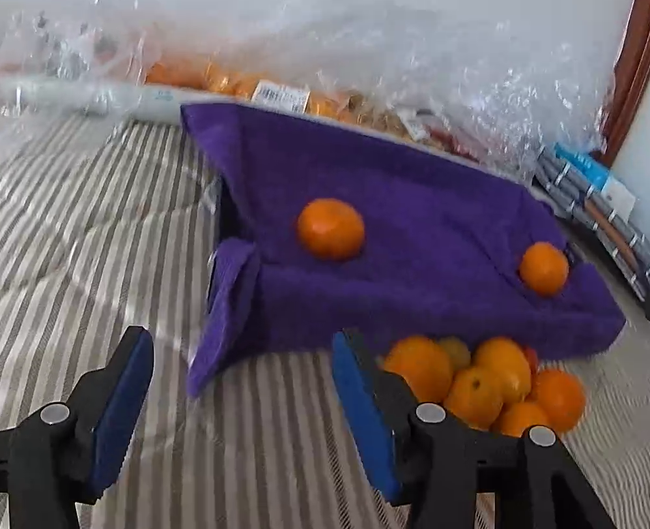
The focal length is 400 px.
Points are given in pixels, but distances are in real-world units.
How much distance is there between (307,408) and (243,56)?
1.227 ft

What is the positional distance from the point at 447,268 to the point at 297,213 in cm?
11.7

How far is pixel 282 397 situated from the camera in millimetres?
170

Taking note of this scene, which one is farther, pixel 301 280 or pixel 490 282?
pixel 490 282

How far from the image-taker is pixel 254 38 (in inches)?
15.49

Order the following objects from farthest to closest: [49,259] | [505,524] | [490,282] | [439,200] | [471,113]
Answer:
[471,113] → [439,200] → [490,282] → [49,259] → [505,524]

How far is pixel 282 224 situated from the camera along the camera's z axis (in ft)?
0.838

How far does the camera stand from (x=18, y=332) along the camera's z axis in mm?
137

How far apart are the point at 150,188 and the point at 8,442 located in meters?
0.217

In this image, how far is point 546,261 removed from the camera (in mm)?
283

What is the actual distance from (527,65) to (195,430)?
1.601ft

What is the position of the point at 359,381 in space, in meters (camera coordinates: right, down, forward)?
(0.009, 0.028, 0.092)

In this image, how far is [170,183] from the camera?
0.261 meters

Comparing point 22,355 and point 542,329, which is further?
point 542,329

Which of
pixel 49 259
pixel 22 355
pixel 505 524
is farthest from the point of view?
pixel 49 259

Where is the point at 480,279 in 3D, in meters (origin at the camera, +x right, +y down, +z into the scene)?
(0.119, 0.013, 0.289)

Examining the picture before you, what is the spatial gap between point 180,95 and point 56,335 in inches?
9.50

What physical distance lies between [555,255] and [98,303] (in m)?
0.319

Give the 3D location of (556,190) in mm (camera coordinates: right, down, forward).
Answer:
(307, -86, 454)

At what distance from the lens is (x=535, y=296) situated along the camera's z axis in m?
0.291

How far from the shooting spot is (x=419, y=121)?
438 millimetres

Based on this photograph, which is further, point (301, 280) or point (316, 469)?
point (301, 280)

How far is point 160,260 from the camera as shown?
20.4 centimetres
